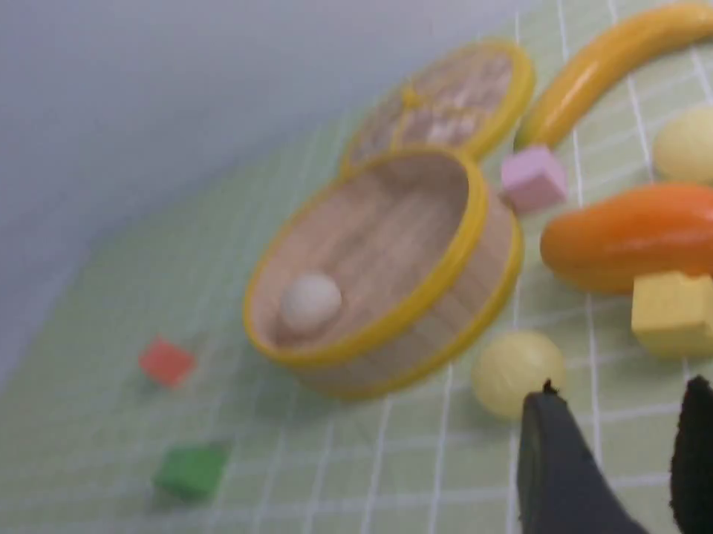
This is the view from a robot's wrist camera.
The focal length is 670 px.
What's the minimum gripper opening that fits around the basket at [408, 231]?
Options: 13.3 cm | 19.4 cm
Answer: 19.4 cm
